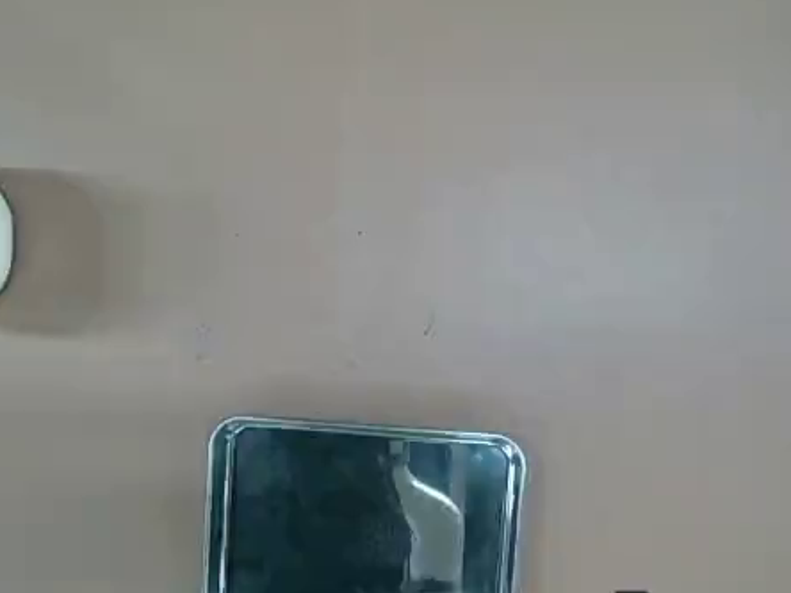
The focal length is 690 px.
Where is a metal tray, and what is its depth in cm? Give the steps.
Location: (364, 540)
Edges: (207, 531), (516, 554)
Span in pixels = sqrt((516 - 207)**2 + (554 - 531)**2) = 310 px
Actual span ~ 26.4 cm
Depth = focal length * actual span / span in pixels = 690 * 26.4 / 310 = 58.8 cm
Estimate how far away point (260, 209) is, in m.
0.582
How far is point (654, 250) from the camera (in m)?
0.581
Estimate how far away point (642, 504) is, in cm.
59.1
